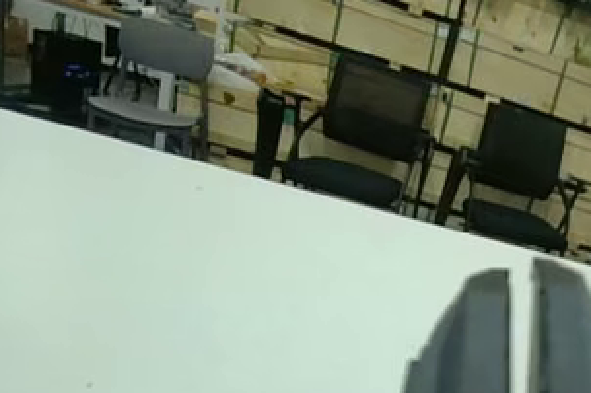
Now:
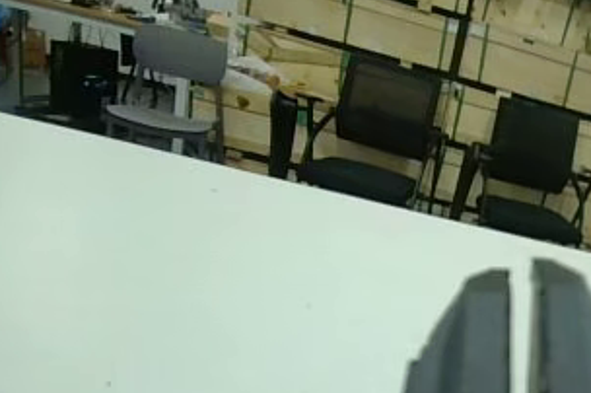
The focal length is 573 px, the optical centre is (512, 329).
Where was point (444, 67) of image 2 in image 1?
[433, 70]
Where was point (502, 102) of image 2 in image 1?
[490, 107]
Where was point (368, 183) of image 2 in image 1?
[354, 184]
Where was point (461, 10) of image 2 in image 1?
[452, 15]
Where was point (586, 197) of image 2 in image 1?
[571, 204]
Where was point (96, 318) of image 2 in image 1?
[78, 316]
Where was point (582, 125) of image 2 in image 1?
[569, 133]
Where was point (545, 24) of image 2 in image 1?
[535, 32]
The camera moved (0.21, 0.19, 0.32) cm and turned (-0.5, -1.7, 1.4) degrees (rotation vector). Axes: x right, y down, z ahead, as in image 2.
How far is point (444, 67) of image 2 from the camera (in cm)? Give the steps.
In image 1: (433, 70)
Lens distortion: small
Without the rotation = (433, 70) rotated by (0.5, 1.7, -1.4) degrees = (444, 67)
Shift in x = 444 - 444 = 0 px, too small to triangulate
Depth ≈ 295.5 cm
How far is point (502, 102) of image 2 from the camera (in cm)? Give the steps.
In image 1: (490, 107)
Lens distortion: small
Without the rotation = (490, 107) rotated by (0.5, 1.7, -1.4) degrees = (501, 102)
Shift in x = 501 - 502 = -1 px, too small to triangulate
Depth ≈ 280.2 cm
